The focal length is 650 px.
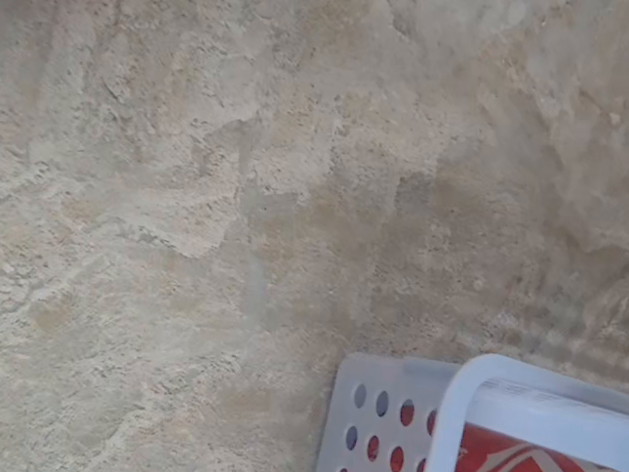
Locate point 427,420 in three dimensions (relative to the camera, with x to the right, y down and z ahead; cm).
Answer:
(3.2, 5.1, 18.6)

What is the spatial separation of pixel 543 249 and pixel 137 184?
19.4 centimetres

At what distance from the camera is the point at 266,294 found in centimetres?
24.1

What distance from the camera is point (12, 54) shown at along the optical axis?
200mm

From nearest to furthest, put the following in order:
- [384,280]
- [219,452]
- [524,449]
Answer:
[524,449], [219,452], [384,280]

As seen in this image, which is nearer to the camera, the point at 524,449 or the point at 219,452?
the point at 524,449

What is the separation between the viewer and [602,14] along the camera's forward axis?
0.333 metres

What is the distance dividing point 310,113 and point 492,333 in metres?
0.127

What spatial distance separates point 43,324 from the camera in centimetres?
20.3

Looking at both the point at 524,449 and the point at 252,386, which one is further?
the point at 252,386

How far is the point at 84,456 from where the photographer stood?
208mm

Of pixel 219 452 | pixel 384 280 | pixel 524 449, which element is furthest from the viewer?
pixel 384 280

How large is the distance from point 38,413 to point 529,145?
232 millimetres

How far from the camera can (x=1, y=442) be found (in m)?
0.196

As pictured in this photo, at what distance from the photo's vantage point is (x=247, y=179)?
23.8 cm

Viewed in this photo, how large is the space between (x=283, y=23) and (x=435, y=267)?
11.2 cm

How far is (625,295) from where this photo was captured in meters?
0.343

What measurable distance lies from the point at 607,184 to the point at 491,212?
81mm

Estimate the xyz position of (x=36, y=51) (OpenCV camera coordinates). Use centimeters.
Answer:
(-8.5, -5.2, 20.4)

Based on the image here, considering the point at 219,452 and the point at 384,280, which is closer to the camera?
the point at 219,452

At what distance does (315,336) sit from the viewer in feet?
0.822

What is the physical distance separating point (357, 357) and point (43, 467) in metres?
0.114

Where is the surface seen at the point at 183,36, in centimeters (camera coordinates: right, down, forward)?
(-4.5, -6.2, 22.7)
